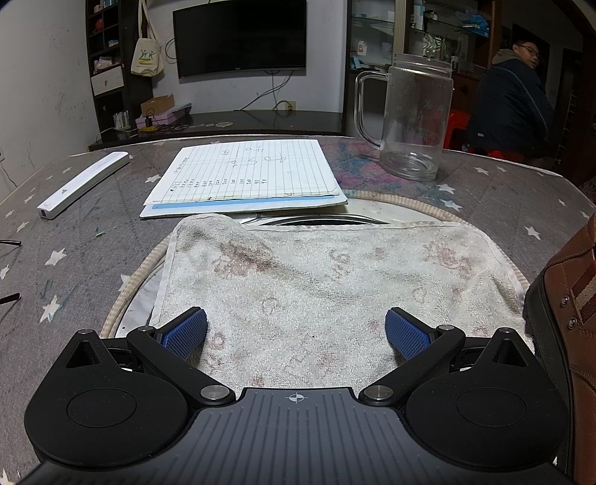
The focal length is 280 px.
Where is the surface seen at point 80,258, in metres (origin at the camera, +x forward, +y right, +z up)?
(0.185, -0.185, -0.012)

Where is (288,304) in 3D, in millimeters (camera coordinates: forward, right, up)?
(163, -4, -36)

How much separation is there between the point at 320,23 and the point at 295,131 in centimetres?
95.3

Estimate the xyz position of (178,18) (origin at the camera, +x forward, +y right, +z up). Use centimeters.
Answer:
(149.5, -93.2, 178.2)

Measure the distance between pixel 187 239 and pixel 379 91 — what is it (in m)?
2.071

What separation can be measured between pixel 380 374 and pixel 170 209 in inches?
8.43

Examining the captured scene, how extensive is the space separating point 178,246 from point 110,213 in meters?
0.114

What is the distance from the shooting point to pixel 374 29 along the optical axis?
4.432 feet

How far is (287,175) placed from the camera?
0.930 ft

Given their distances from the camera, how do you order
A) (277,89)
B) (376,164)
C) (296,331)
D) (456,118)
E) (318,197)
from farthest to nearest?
(277,89) > (456,118) > (376,164) > (318,197) > (296,331)

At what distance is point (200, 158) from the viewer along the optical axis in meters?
0.326

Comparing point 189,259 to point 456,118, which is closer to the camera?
point 189,259

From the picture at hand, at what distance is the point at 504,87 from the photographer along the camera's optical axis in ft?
3.494

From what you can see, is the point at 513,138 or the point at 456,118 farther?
the point at 456,118

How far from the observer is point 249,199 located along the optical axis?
24.7 centimetres

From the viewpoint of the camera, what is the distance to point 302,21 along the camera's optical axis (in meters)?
1.562

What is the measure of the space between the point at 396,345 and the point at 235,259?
12.0 cm

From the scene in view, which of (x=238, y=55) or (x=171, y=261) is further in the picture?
(x=238, y=55)

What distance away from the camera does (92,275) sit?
17.2 centimetres

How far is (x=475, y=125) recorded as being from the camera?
4.453ft

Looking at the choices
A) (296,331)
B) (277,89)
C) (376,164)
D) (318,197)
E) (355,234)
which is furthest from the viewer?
(277,89)

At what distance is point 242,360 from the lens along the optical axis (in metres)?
0.134

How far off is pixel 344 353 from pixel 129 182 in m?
0.308
